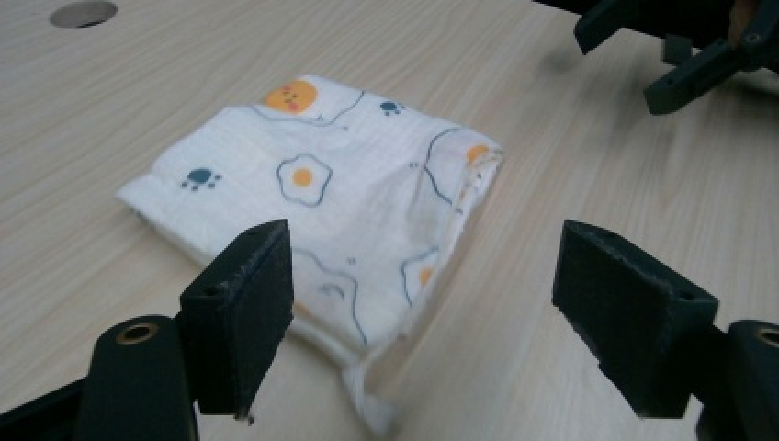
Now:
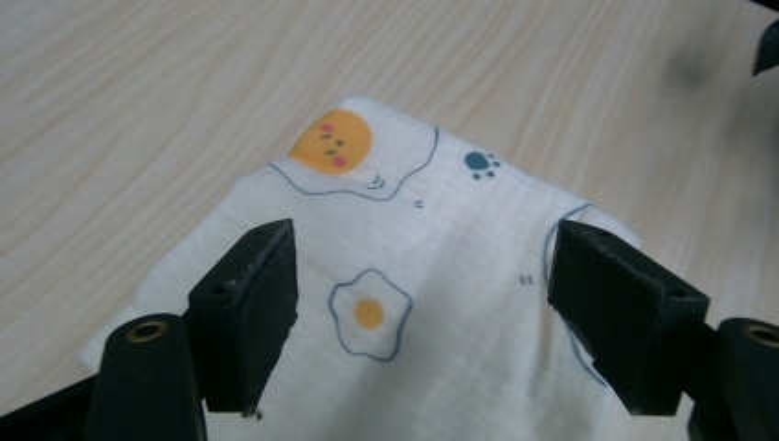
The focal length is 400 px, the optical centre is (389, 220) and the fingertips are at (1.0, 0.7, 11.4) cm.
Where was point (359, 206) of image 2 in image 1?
[304, 127]
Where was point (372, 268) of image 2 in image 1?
[307, 153]
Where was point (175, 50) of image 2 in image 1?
[191, 58]
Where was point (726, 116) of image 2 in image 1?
[582, 87]
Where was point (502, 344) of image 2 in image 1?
[391, 193]
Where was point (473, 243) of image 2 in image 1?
[380, 147]
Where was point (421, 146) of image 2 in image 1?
[350, 98]
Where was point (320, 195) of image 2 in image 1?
[278, 121]
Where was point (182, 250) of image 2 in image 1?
[183, 143]
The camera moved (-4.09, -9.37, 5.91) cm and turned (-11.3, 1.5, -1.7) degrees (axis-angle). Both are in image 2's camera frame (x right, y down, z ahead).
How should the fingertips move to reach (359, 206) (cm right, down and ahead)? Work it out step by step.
Match in image 1: (304, 127)
Lens distortion: small
Corrected for the turn = (304, 127) rotated by (11.3, -1.5, 1.7) degrees = (291, 35)
Parallax in y = 35 − 206 = -171 px
Pixels from centre = 35 − 220 = -185 px
Depth = (focal length × move down − pixels from centre × move ahead) ÷ parallax = (400 × (-9.37) − (-185) × 5.91) ÷ (-171) = (-3748 − (-1093.35)) ÷ (-171) = -2654.65 ÷ (-171) = 15.5 cm
Right of the camera = (x − centre x) × depth ÷ focal length = (359 − 389) × 15.5 ÷ 400 = -1.2 cm
Down from the camera = (y − centre y) × depth ÷ focal length = (206 − 220) × 15.5 ÷ 400 = -0.5 cm
Offset = (right, down, depth) − fingertips = (-1.2, -0.5, 15.5) − (1.0, 0.7, 11.4) = (-2.2, -1.2, 4.1) cm
If I closed now, would that point be between the fingertips? no
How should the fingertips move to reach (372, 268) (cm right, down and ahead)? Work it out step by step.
Match in image 1: (307, 153)
Lens distortion: small
Corrected for the turn = (307, 153) rotated by (11.3, -1.5, 1.7) degrees = (294, 65)
Parallax in y = 65 − 268 = -203 px
Pixels from centre = 65 − 220 = -155 px
Depth = (focal length × move down − pixels from centre × move ahead) ÷ parallax = (400 × (-9.37) − (-155) × 5.91) ÷ (-203) = (-3748 − (-916.05)) ÷ (-203) = -2831.95 ÷ (-203) = 14.0 cm
Right of the camera = (x − centre x) × depth ÷ focal length = (372 − 389) × 14.0 ÷ 400 = -0.6 cm
Down from the camera = (y − centre y) × depth ÷ focal length = (268 − 220) × 14.0 ÷ 400 = 1.7 cm
Offset = (right, down, depth) − fingertips = (-0.6, 1.7, 14.0) − (1.0, 0.7, 11.4) = (-1.6, 1.0, 2.6) cm
If I closed now, would that point be between the fingertips? no
